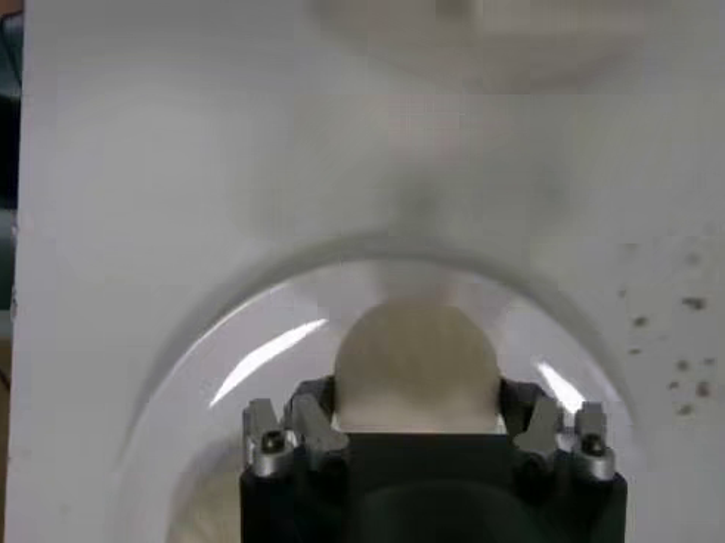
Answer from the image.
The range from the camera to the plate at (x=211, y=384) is 29.9 centimeters.
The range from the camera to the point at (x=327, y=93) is 33.2 centimeters.
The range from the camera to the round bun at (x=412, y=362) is 22.2 centimeters.
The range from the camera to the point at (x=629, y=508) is 28.9 centimeters.
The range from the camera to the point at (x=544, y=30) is 33.3 centimeters.
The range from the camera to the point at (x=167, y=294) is 32.0 centimeters.
